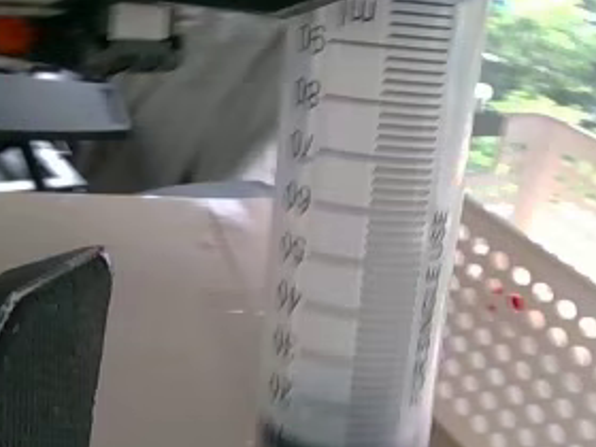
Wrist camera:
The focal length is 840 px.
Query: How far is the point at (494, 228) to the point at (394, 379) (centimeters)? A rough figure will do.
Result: 23 centimeters
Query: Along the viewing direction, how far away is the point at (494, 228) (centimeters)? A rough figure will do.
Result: 39 centimeters
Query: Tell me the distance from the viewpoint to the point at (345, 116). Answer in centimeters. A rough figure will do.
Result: 14 centimeters
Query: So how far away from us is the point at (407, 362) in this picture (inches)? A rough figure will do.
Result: 7 inches
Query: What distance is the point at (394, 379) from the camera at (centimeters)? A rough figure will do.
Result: 17 centimeters
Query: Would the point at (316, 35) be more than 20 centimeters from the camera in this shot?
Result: no
